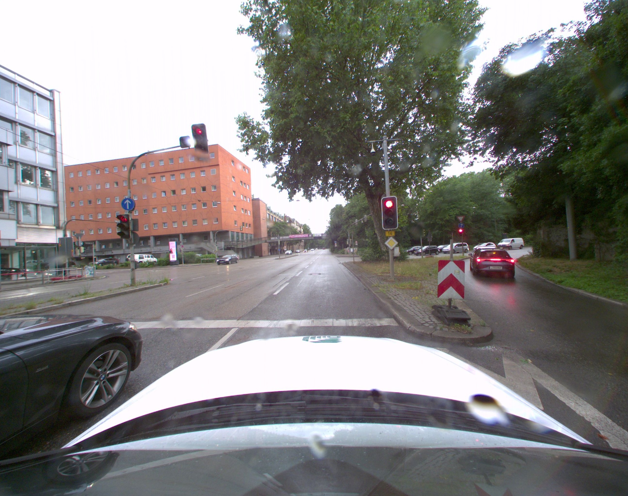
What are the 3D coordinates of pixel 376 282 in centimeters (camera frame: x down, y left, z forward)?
(129, -214, 868)

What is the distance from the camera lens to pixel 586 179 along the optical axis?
7562mm

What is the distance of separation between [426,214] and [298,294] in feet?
192

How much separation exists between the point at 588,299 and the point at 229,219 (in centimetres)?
6163

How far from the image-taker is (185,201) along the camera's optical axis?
58.0m

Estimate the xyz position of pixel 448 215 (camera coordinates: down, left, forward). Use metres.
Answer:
(-6.79, -29.15, 52.48)

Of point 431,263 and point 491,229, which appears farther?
point 491,229

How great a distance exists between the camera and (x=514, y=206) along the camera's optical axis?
2222cm

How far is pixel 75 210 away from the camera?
208 feet

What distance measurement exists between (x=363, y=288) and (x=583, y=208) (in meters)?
19.8

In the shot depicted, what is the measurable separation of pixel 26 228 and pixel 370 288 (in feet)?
99.9

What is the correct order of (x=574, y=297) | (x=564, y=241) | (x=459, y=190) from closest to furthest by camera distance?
1. (x=574, y=297)
2. (x=564, y=241)
3. (x=459, y=190)

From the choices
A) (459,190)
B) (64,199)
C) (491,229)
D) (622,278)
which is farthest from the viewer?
(491,229)

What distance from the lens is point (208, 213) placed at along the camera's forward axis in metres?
56.9

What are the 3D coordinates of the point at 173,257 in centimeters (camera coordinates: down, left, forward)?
(184, 2553, 4150)

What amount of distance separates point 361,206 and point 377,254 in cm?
3380

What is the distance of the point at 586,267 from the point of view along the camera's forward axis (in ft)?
38.6

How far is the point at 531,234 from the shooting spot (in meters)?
20.0

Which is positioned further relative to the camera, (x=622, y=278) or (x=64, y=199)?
(x=64, y=199)

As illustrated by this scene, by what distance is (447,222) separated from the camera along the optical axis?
53.7 m

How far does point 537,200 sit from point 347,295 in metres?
20.7

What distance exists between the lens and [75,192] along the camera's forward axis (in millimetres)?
63369
